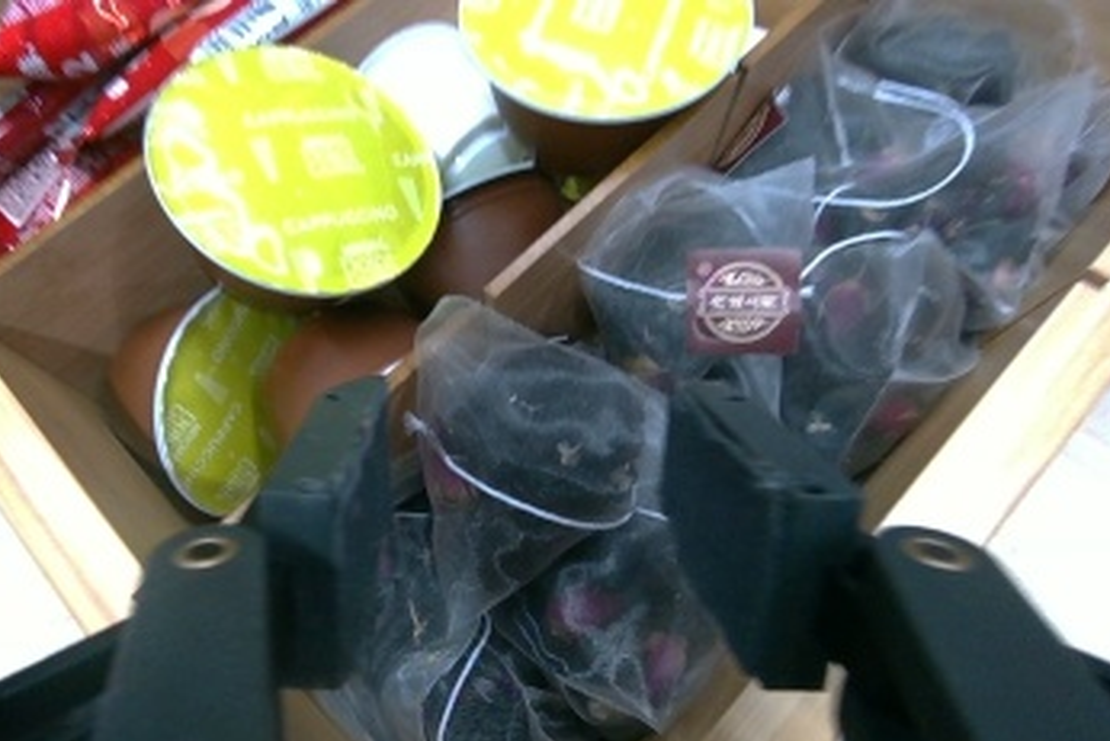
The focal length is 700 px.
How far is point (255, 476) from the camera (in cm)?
15.4
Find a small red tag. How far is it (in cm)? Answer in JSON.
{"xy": [745, 303], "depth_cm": 12.9}
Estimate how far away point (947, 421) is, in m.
0.110
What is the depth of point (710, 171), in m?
0.143
